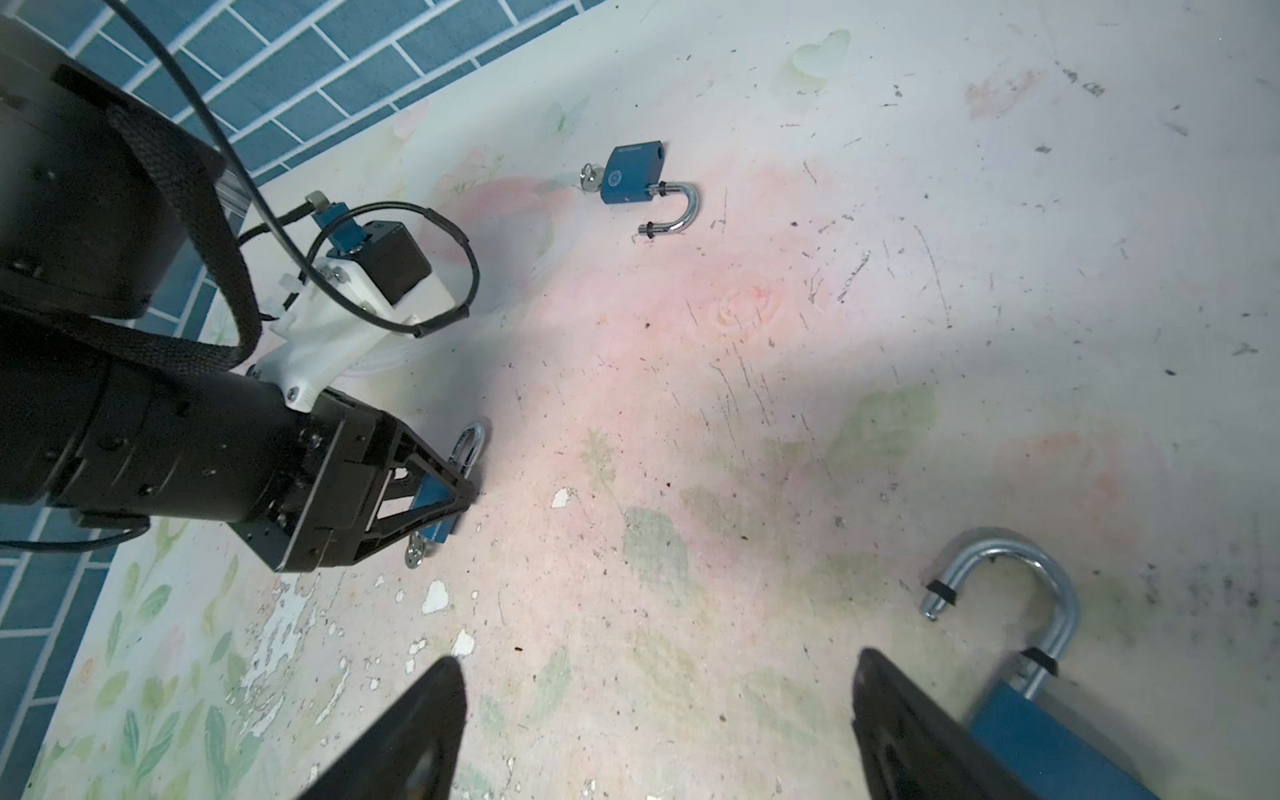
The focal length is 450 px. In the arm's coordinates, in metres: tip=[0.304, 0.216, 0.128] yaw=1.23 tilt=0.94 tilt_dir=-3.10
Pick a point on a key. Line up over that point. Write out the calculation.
Key: at (415, 554)
Going straight down, the gripper lands at: (771, 643)
Gap right in the image ≈ -0.220 m
Gap up in the image ≈ 0.044 m
Image right, in the arm's axes = (cos(yaw), sin(yaw)) = (cos(1.23), sin(1.23)) = (0.334, 0.942)
Image up, in the arm's axes = (-sin(yaw), cos(yaw)) = (-0.942, 0.334)
Move = gap right · image right + gap up · image up = -0.220 · (0.334, 0.942) + 0.044 · (-0.942, 0.334) = (-0.115, -0.193) m
Goal = tip + move = (0.304, 0.216) + (-0.115, -0.193) = (0.189, 0.023) m
Distance to move = √((-0.115)² + (-0.193)²) = 0.225 m
Lined up already (within 0.02 m)? 0.225 ≥ 0.02, so no
